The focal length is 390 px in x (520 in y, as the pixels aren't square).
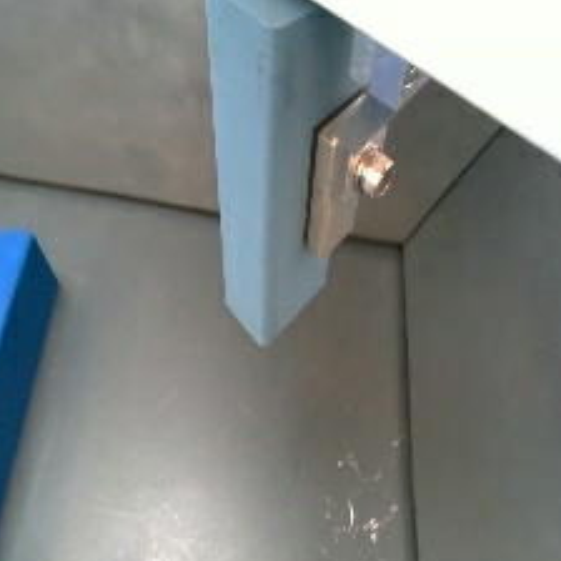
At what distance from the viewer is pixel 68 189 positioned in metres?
0.368

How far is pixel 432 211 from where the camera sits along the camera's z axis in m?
0.347

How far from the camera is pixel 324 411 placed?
0.953ft

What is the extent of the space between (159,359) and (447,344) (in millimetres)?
215

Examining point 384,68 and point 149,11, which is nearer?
point 384,68

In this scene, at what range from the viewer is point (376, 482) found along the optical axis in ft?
0.889

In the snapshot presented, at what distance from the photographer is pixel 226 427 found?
0.280 m

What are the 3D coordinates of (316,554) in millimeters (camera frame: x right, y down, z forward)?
(23, 131, 249)

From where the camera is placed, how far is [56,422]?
0.894 ft

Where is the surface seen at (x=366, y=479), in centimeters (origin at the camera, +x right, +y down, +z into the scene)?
(6.0, 10.3, 27.1)

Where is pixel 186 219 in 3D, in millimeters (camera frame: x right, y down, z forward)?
(-87, -43, 362)

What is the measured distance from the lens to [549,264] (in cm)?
25.7

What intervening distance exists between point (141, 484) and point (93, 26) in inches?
11.26

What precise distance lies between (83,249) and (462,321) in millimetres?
312

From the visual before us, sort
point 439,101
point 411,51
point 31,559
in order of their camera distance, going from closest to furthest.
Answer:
1. point 411,51
2. point 31,559
3. point 439,101

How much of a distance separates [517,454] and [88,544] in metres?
0.262

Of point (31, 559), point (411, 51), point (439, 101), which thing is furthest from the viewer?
point (439, 101)

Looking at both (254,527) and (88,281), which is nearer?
(254,527)

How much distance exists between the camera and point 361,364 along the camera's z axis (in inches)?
12.19

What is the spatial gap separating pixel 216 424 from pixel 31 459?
126mm

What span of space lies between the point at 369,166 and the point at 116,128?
30.1 cm

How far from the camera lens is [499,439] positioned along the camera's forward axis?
0.779ft
